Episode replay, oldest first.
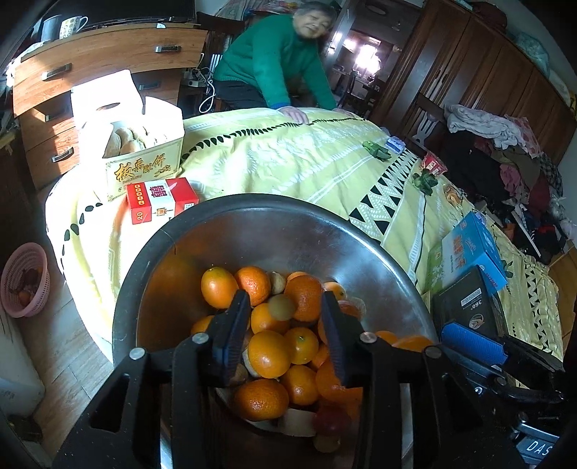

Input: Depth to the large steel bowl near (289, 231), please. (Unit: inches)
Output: 9.3 inches
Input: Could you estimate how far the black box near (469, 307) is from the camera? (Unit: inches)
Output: 8.0 inches
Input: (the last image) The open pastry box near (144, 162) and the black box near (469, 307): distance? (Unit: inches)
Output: 18.1 inches
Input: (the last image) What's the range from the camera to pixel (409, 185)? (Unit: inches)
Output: 26.9 inches
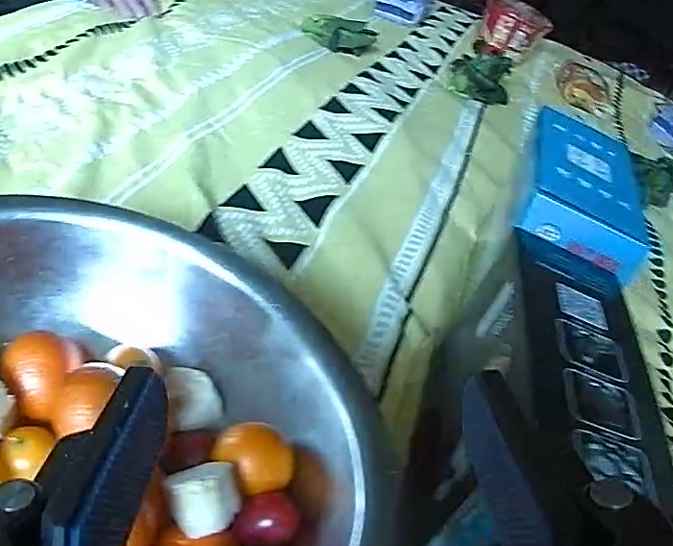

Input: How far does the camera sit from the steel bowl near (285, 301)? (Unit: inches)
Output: 12.2 inches
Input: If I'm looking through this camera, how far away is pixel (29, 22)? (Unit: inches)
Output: 24.4 inches
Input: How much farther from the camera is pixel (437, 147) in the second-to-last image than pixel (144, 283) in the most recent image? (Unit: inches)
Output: 44.8 inches
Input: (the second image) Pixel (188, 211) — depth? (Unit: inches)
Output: 17.4 inches
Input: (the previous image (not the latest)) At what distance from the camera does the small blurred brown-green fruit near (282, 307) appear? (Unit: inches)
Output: 6.1 inches
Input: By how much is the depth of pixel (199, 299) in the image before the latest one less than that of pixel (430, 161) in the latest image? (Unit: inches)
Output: 17.7 inches
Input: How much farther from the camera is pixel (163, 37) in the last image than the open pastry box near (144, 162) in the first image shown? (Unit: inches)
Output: 18.1 inches
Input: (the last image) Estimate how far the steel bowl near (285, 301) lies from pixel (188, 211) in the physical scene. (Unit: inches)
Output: 6.7 inches
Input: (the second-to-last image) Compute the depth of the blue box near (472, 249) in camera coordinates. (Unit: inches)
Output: 10.6 inches
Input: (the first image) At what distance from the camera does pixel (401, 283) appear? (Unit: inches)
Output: 9.2 inches
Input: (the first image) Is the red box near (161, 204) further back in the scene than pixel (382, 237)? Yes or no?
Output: No
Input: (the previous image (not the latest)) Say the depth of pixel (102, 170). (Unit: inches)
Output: 7.3 inches
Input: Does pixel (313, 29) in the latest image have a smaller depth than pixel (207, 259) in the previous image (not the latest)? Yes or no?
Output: No
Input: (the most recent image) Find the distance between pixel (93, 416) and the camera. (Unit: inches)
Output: 8.8 inches
